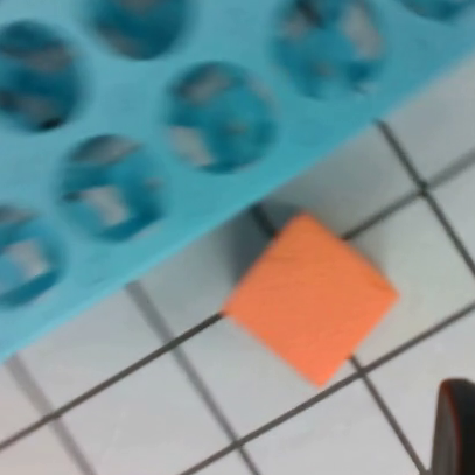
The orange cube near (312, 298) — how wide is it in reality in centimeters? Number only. 3.6
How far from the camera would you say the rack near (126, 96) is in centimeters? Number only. 17.2
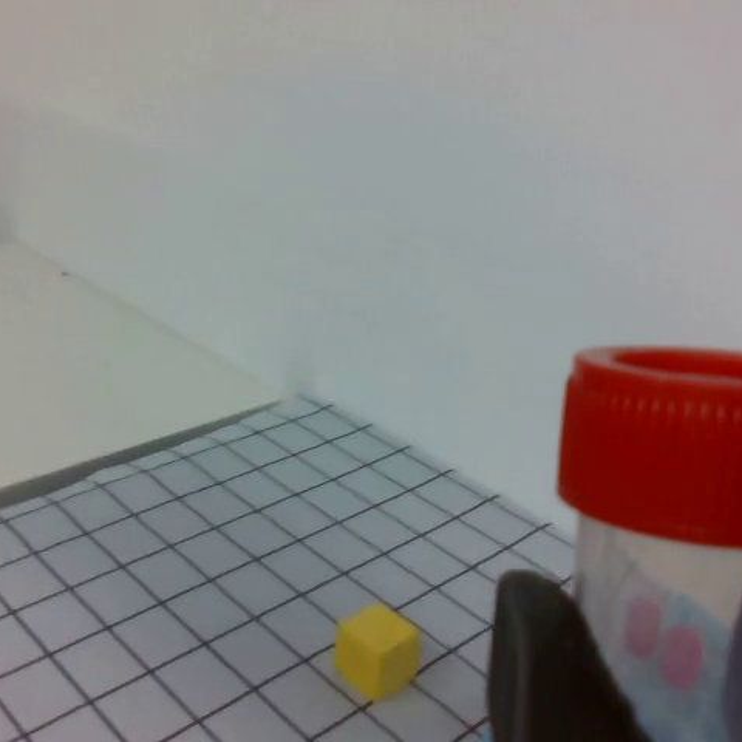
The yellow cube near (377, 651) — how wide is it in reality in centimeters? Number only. 5.3
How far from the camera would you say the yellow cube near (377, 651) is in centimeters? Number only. 51.5
